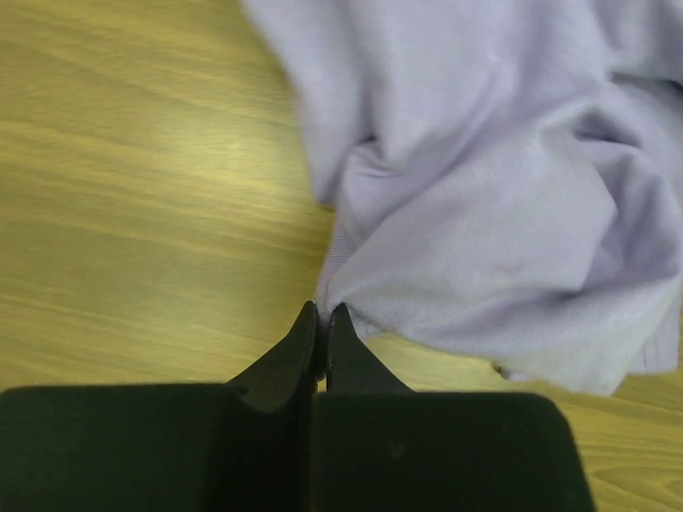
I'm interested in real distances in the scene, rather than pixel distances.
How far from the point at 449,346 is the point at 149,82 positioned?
0.595ft

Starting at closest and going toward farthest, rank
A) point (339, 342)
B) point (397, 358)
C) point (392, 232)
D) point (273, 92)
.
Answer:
point (339, 342), point (392, 232), point (273, 92), point (397, 358)

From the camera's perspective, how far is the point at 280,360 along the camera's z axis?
94 mm

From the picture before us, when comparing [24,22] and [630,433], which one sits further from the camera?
[630,433]

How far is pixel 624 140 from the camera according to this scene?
194 millimetres

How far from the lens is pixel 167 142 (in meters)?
0.193

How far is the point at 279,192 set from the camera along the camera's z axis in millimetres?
200

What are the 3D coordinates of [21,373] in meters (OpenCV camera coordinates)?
(-0.158, 0.055, 0.202)

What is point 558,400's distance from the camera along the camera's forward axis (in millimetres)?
225

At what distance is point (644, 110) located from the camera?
19.3 cm

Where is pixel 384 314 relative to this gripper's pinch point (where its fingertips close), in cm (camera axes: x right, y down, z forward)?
(2.2, 0.5, 2.2)

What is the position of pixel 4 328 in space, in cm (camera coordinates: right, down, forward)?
(-16.4, 3.2, 19.9)

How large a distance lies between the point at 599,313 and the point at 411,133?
0.378ft

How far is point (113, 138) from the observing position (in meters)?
0.191

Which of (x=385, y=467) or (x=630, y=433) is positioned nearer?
(x=385, y=467)

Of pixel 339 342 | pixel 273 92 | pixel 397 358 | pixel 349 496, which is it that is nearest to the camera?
pixel 349 496

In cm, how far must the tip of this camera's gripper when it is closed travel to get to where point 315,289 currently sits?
5.8

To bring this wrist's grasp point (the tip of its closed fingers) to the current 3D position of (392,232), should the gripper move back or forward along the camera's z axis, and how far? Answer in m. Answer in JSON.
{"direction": "forward", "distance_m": 0.023}

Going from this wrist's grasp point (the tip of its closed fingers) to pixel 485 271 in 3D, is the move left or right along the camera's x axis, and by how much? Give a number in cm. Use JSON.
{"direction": "right", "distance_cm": 6.5}

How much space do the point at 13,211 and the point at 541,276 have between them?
9.59 inches

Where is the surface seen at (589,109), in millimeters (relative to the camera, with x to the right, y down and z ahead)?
(110, -69, 186)

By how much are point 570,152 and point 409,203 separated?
7.8 centimetres

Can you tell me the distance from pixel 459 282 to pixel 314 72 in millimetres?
110

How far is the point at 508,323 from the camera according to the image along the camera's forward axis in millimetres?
186

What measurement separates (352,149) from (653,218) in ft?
0.468

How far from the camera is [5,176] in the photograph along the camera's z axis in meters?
0.190

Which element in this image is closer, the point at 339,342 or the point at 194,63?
the point at 339,342
